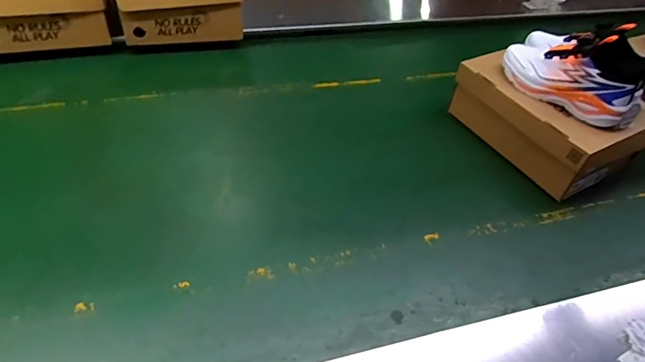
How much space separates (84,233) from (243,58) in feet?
1.832

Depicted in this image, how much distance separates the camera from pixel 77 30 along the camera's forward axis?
3.140 ft

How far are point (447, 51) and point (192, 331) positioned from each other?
89.9 cm

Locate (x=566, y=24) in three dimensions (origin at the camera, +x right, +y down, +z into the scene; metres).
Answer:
(0.635, -0.406, 1.203)

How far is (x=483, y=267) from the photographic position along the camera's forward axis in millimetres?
688

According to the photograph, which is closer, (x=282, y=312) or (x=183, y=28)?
(x=282, y=312)

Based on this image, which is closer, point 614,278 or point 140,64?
point 614,278

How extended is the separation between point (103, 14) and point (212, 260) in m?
0.603

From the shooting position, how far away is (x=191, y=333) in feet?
1.928

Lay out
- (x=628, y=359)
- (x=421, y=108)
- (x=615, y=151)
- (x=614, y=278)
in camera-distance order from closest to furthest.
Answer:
(x=628, y=359), (x=614, y=278), (x=615, y=151), (x=421, y=108)

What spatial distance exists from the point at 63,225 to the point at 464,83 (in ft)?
2.420

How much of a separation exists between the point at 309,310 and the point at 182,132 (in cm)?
41.4

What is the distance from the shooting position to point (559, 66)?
0.777m

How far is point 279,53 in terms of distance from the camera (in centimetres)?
109.0

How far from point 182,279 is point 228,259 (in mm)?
67

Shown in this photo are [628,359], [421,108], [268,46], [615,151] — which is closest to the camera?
[628,359]

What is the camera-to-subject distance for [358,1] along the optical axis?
1.659 m

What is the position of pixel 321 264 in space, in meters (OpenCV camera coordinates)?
(-0.001, 0.122, 0.677)

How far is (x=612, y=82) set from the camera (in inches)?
28.96

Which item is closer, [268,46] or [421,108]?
[421,108]

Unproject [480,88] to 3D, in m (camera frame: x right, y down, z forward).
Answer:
(0.294, -0.173, 0.864)

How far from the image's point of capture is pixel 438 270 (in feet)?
2.253

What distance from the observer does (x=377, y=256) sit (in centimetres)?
69.1
